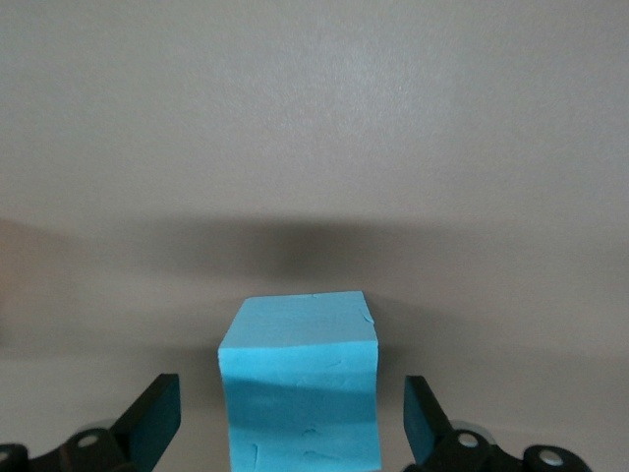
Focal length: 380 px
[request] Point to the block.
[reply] (300,388)
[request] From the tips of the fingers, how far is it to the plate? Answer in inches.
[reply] I'd need a view that shows the plate, and this one doesn't.
